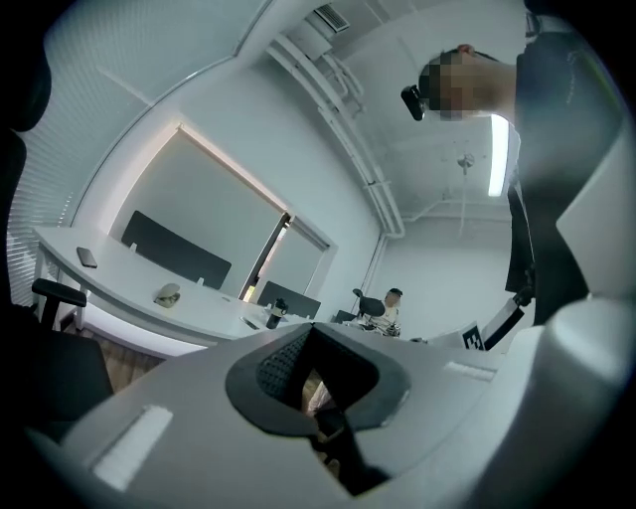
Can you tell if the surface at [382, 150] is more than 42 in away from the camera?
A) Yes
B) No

A)

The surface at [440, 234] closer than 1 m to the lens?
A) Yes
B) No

B)

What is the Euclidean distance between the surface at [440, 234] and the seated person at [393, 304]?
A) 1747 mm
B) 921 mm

A)

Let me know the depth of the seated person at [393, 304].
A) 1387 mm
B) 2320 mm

B)

